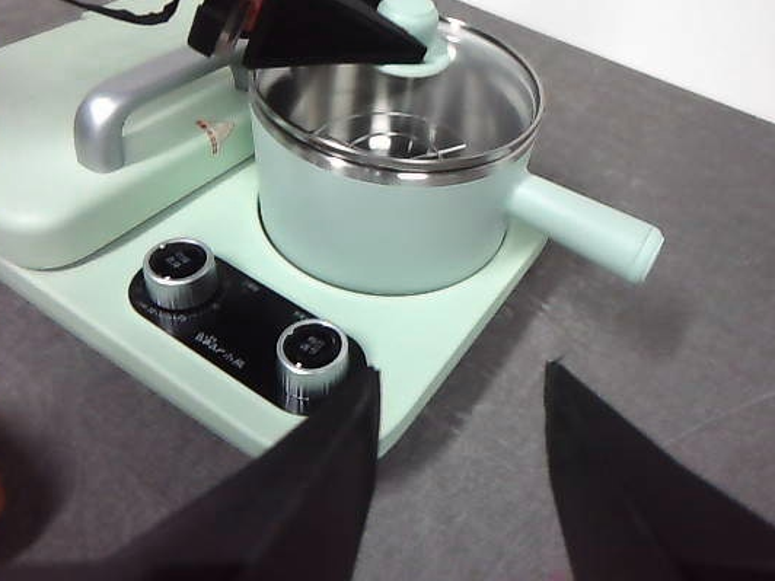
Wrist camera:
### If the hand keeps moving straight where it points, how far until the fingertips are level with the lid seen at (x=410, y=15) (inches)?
9.1 in

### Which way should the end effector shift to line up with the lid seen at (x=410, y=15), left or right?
Left

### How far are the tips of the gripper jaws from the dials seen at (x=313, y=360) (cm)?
19.4 cm

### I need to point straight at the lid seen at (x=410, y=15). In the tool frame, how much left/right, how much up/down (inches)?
Left by 1.0 in, then up by 2.1 in

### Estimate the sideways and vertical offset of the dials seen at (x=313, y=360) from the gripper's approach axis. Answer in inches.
Left by 2.7 in, then down by 3.7 in

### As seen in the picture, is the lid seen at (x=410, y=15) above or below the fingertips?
Above

